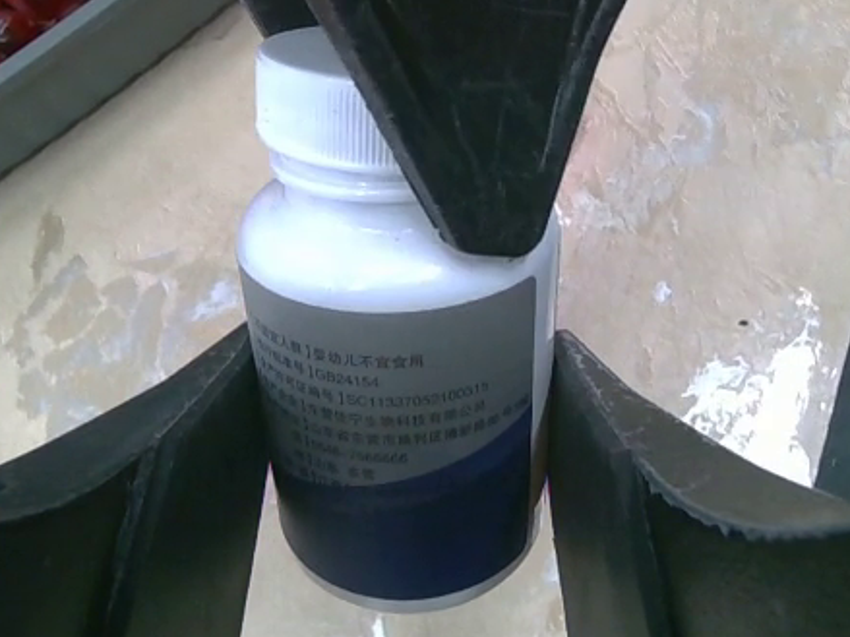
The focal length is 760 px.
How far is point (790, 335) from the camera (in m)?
0.29
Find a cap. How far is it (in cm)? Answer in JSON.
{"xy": [312, 117], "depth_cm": 9.8}
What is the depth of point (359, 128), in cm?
9.7
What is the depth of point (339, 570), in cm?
11.8
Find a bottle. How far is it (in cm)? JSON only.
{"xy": [403, 347], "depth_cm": 10.2}
